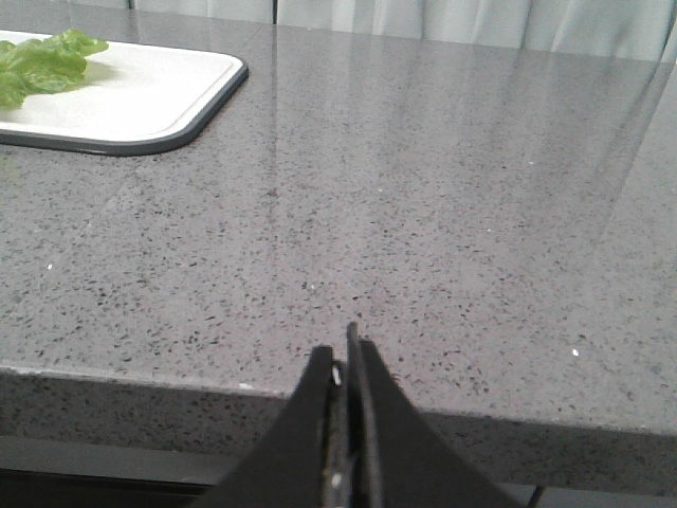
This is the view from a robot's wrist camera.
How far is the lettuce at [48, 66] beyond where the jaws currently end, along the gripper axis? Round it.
0.32 meters
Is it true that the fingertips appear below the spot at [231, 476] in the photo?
no
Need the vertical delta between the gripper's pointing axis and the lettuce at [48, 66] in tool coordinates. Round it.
up by 0.06 meters
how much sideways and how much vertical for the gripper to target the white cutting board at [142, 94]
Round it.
left by 0.16 meters and up by 0.03 meters
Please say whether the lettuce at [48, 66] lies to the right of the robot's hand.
no
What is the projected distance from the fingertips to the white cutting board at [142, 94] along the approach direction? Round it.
0.32 meters
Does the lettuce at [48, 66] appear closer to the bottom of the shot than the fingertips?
no
